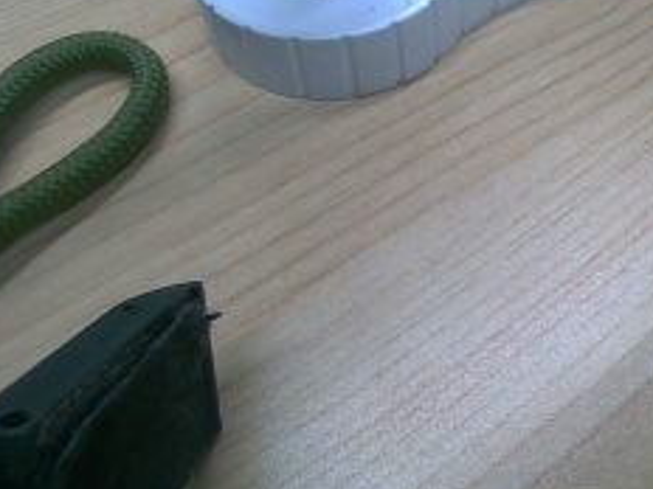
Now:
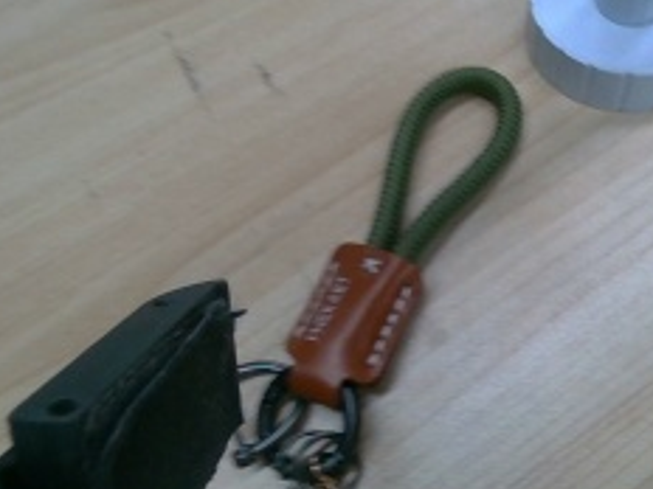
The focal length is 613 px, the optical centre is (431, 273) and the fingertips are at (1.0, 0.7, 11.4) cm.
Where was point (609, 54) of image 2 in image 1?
[278, 16]
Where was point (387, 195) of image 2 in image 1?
out of view
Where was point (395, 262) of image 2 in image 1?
out of view
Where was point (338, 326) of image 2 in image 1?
out of view
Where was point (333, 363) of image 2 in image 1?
out of view
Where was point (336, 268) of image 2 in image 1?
out of view
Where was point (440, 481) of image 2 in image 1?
out of view
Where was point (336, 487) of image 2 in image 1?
out of view
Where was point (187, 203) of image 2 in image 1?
out of view
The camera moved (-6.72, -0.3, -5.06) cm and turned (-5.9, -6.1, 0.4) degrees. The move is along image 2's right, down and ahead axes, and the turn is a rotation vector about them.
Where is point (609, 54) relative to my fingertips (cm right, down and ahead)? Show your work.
In image 1: (278, 16)
Lens distortion: small
Corrected for the turn = (278, 16) rotated by (5.9, 6.1, -0.4) degrees = (338, -54)
Disparity in x = 338 - 609 = -271 px
Pixels from centre = 338 - 431 = -93 px
Depth = (focal length * move right - pixels from centre * move ahead) / disparity = (613 * (-6.72) - (-93) * (-5.06)) / (-271) = (-4119.36 - 470.58) / (-271) = -4589.94 / (-271) = 16.9 cm
Right of the camera = (x - centre x) * depth / focal length = (609 - 431) * 16.9 / 613 = 4.9 cm
Down from the camera = (y - centre y) * depth / focal length = (54 - 273) * 16.9 / 613 = -6.0 cm
Offset = (right, down, depth) - fingertips = (4.9, -6.0, 16.9) - (1.0, 0.7, 11.4) = (3.9, -6.7, 5.5) cm
If I closed now, would that point be between the fingertips? no
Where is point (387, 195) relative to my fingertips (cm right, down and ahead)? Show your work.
In image 1: out of view, so can't triangulate
Depth by eye: about 16.7 cm
Right of the camera = (x - centre x) * depth / focal length = (387 - 431) * 16.7 / 613 = -1.2 cm
Down from the camera = (y - centre y) * depth / focal length = (195 - 273) * 16.7 / 613 = -2.1 cm
Offset = (right, down, depth) - fingertips = (-1.2, -2.1, 16.7) - (1.0, 0.7, 11.4) = (-2.2, -2.8, 5.3) cm
If I closed now, would that point be between the fingertips? no
